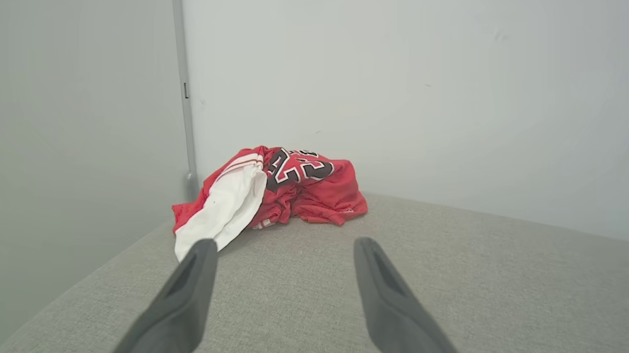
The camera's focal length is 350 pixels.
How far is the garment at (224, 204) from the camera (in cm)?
39.2
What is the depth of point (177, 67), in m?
0.80
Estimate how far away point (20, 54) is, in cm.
49.1
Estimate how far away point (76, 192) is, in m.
0.63
